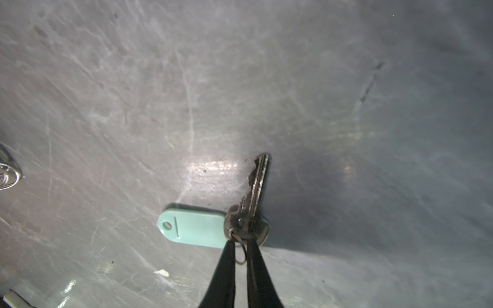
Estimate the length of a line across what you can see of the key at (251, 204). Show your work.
Actual span ≈ 4.6 cm
Opposite edges: (243, 237), (265, 153)
Span in the image = √((265 - 243)² + (237 - 153)²) = 87 px
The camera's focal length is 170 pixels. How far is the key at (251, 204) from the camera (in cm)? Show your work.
Depth = focal length × actual span / span in the image = 170 × 4.6 / 87 = 9.0 cm
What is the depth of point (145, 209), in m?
0.11
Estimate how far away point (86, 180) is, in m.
0.12
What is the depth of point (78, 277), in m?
0.17
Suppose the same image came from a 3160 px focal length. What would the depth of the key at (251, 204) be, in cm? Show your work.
Depth = focal length × actual span / span in the image = 3160 × 4.6 / 87 = 167.1 cm
